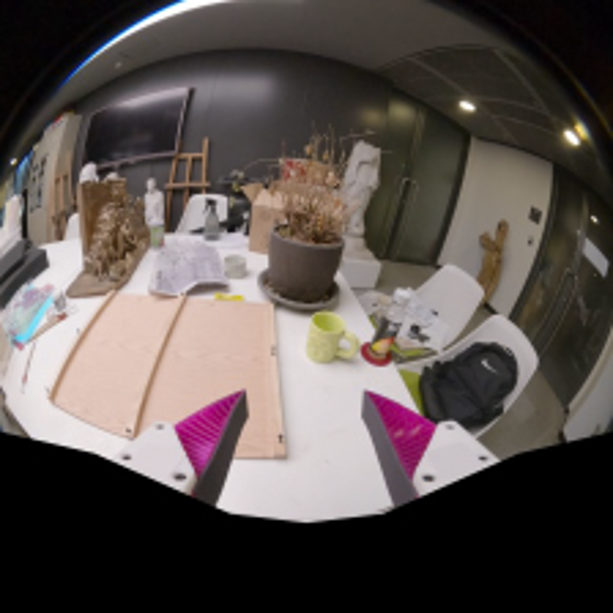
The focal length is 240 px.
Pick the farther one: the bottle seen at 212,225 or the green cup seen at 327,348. the bottle
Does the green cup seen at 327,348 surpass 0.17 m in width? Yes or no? no
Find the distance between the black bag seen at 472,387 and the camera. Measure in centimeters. roughly 70.3 cm
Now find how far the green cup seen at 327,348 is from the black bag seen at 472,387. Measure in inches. roughly 25.2 in
